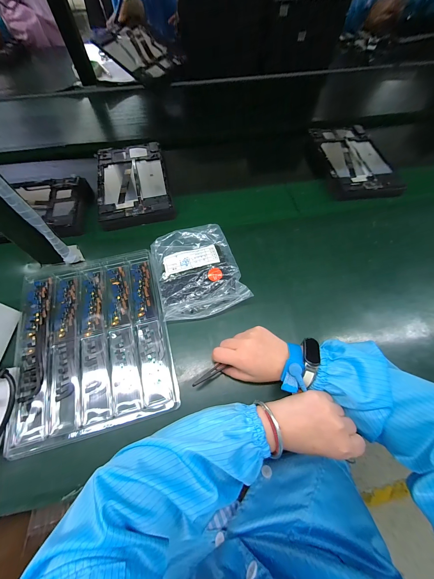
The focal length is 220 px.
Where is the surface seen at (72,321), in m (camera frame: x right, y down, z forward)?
(-0.237, 0.053, 0.361)

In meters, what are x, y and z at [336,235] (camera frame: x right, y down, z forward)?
(0.238, -0.107, 0.442)

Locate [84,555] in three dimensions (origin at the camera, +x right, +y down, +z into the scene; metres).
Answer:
(-0.112, 0.225, 0.186)

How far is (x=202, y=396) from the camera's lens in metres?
0.317

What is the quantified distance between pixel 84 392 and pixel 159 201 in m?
0.370

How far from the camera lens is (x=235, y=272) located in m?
0.396

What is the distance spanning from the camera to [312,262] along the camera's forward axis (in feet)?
1.376

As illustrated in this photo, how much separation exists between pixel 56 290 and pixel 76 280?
3.4 centimetres

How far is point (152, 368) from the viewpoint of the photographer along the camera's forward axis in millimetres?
326

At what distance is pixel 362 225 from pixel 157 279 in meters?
0.430

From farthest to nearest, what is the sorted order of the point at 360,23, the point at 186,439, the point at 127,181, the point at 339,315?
the point at 360,23, the point at 127,181, the point at 339,315, the point at 186,439

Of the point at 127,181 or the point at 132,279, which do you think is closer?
the point at 132,279

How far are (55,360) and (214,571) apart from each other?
0.360 metres

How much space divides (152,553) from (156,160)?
25.68 inches

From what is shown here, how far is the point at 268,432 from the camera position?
10.20 inches

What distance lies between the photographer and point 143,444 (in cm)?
25.2

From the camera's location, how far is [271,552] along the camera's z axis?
0.284 meters

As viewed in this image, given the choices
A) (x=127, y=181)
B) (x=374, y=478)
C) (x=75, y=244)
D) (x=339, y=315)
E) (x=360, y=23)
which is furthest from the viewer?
(x=360, y=23)

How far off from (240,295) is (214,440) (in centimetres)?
19.9

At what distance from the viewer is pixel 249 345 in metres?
0.296

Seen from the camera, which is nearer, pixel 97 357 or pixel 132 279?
pixel 97 357

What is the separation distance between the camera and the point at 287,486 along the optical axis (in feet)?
1.309

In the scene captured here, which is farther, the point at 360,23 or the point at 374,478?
the point at 360,23
